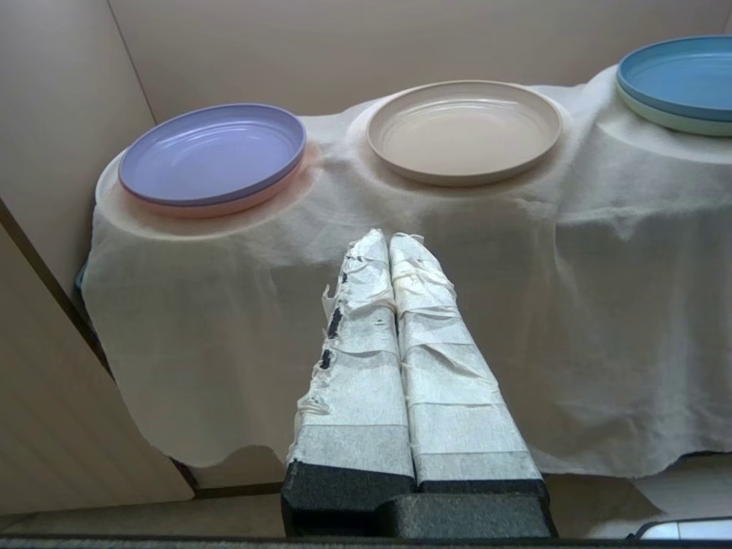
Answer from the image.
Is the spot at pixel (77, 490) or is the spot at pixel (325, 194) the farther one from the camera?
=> the spot at pixel (77, 490)
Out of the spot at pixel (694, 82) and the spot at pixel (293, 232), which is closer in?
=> the spot at pixel (293, 232)
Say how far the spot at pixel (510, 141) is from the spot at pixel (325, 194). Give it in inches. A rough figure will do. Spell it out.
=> eight inches
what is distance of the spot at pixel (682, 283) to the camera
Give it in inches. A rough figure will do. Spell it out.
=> nineteen inches
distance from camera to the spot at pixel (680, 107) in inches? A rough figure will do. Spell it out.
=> nineteen inches
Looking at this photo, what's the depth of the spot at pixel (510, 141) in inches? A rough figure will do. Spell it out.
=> twenty inches
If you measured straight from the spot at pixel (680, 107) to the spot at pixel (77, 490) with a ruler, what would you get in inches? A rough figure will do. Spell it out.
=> thirty-five inches
